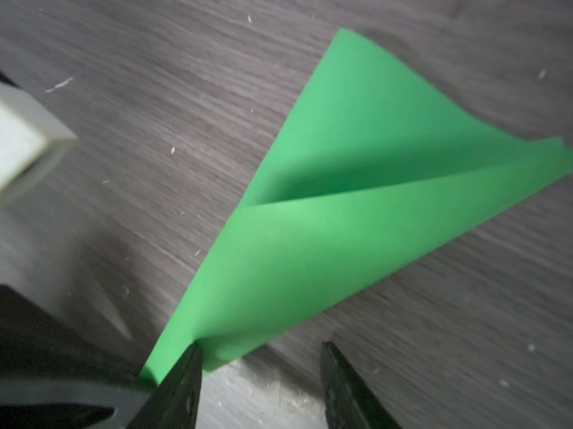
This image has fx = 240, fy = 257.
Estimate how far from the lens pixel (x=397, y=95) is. ~9.2 centimeters.
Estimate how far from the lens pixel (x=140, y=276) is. ~11.3 centimeters.
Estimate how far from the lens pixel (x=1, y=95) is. ~5.4 centimeters.
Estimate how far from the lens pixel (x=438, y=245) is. ~9.0 centimeters.
